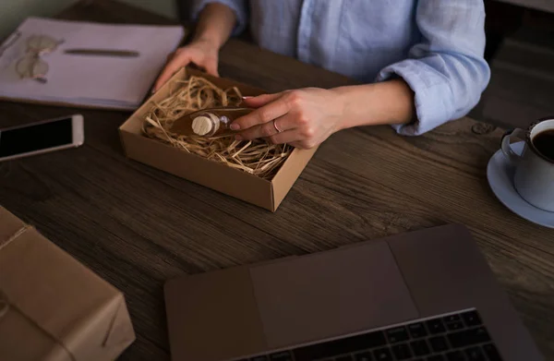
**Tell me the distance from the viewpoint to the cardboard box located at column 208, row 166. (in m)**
Depth: 0.945 metres.

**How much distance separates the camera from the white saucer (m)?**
I'd estimate 0.959 metres.

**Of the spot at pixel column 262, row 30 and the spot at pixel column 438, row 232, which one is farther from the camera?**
The spot at pixel column 262, row 30.

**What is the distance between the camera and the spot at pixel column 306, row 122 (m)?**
Roughly 0.941 metres.

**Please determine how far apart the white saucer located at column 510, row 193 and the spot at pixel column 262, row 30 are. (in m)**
They're about 0.505 metres apart.

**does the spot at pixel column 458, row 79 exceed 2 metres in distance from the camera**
No.

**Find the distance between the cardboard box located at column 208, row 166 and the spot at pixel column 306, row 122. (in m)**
They're about 0.133 metres apart.

